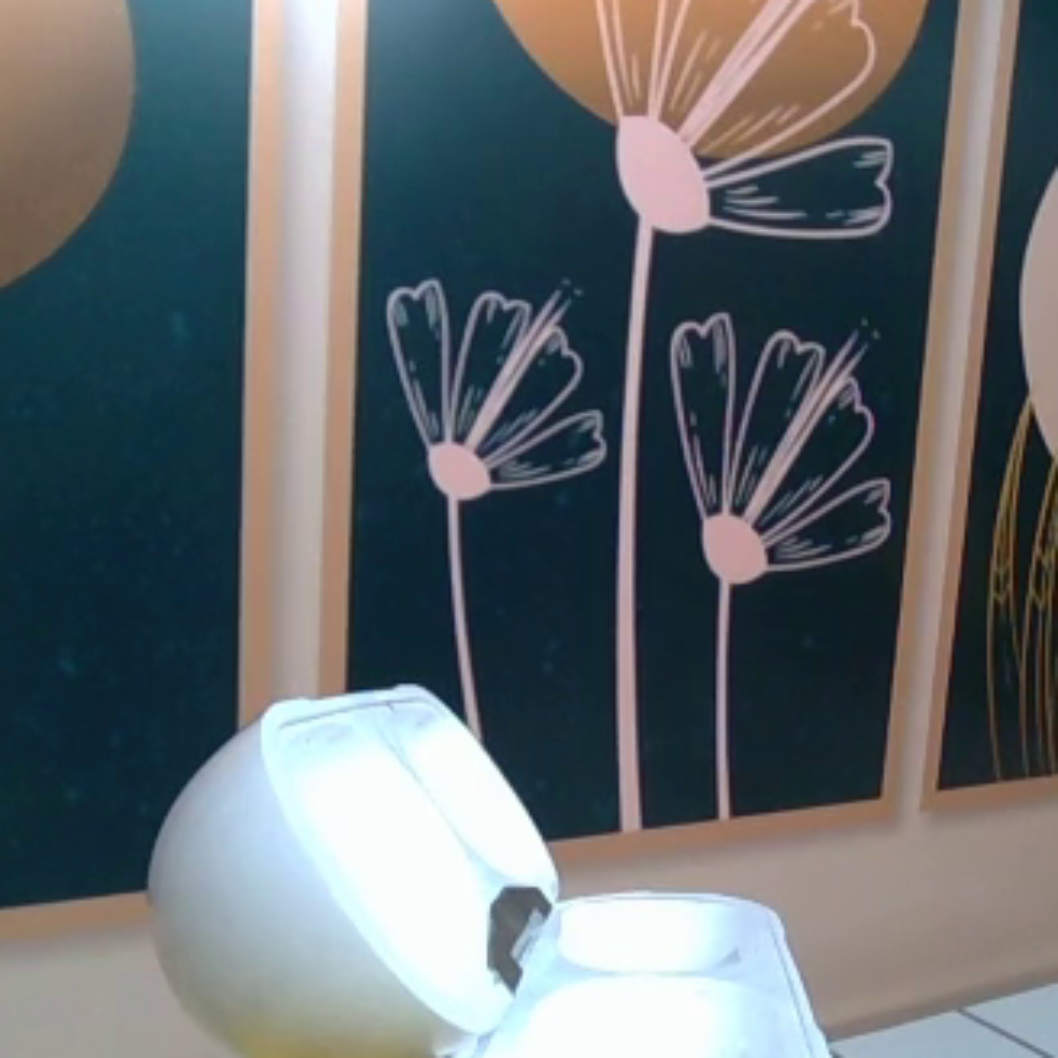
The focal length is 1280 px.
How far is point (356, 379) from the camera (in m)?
0.497
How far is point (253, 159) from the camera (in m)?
0.462
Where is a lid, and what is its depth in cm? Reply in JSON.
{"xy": [356, 885], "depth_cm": 7.3}
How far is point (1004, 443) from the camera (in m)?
0.703
